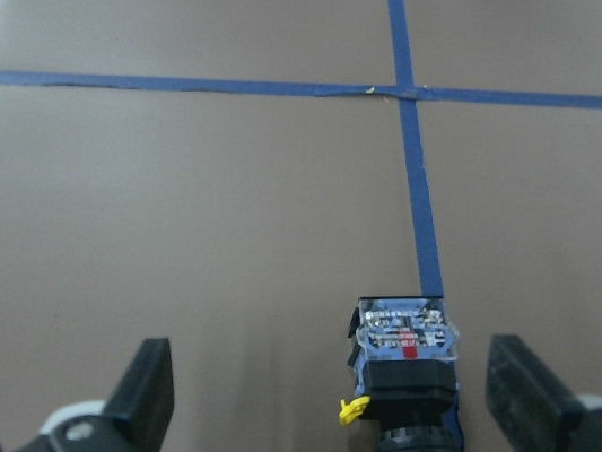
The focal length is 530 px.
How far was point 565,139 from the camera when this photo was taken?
0.269 m

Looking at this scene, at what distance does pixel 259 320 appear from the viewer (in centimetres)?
20.8

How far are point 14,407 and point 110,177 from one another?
0.335 feet

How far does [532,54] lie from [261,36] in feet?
0.500

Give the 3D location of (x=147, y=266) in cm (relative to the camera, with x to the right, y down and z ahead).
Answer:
(-6.3, 1.6, 21.6)

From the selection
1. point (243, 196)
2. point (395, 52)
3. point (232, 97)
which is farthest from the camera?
point (395, 52)

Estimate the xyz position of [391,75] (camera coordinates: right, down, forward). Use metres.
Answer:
(0.048, -0.081, 0.283)

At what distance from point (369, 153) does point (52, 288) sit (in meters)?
0.153

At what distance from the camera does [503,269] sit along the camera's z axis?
22.8 cm

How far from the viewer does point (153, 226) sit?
226mm

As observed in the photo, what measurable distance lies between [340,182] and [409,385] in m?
0.110

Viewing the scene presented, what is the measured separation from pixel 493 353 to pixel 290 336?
0.274ft

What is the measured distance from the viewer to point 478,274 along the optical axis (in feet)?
0.741

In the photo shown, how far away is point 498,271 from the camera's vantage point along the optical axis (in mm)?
227

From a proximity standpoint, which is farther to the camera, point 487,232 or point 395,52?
point 395,52

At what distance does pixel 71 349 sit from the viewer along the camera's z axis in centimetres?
19.6

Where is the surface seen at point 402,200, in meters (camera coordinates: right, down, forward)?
(0.046, -0.012, 0.243)

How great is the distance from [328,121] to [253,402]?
141 millimetres

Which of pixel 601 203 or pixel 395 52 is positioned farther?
pixel 395 52

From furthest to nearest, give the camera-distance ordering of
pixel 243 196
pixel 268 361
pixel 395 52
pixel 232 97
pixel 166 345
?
pixel 395 52
pixel 232 97
pixel 243 196
pixel 268 361
pixel 166 345

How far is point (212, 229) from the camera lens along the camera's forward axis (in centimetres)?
22.7

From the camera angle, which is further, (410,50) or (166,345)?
(410,50)

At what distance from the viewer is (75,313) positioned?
203mm
